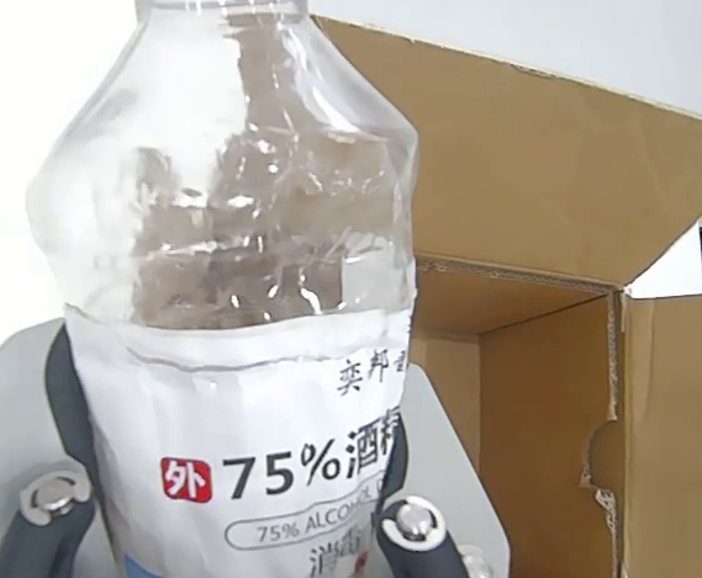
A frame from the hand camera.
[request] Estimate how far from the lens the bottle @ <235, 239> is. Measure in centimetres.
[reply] ~7.9 centimeters
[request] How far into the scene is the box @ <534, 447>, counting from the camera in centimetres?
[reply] ~49.3 centimeters
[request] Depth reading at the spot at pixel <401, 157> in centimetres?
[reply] ~9.6 centimeters
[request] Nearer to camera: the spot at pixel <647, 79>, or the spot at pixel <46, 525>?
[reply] the spot at pixel <46, 525>
